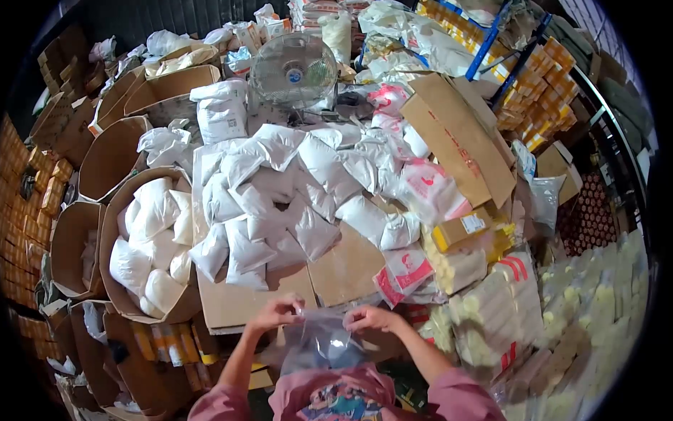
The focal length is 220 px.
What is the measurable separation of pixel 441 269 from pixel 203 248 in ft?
3.272

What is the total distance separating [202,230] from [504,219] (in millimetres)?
1641

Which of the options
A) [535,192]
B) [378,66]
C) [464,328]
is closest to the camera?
[464,328]

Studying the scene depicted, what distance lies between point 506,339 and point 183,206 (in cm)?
171.3

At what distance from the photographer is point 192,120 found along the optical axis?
133.8cm

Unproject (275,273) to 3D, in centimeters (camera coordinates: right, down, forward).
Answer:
(-23.1, 24.0, 79.1)

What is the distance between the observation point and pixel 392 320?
45.7 centimetres

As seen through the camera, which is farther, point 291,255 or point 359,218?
point 359,218

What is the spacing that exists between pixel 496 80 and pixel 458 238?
139.3 centimetres

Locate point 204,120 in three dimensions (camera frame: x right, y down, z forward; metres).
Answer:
(-0.685, -0.467, 0.929)

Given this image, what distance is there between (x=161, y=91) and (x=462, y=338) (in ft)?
8.978

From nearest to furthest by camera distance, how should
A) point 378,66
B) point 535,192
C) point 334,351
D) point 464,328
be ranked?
point 334,351 → point 464,328 → point 535,192 → point 378,66

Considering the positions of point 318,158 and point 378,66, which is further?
point 378,66

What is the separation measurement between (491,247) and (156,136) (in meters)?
2.044

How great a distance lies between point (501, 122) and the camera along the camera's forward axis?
1.386 meters

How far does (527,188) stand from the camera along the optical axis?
146.4 centimetres

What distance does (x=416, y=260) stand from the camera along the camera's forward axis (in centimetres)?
93.5

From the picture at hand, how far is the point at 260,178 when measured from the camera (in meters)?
0.811

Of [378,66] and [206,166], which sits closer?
[206,166]

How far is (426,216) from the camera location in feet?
2.835

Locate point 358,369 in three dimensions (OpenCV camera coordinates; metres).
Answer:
(0.077, 0.508, 0.571)

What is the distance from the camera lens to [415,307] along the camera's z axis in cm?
126.5

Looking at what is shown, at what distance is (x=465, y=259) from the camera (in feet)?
2.661
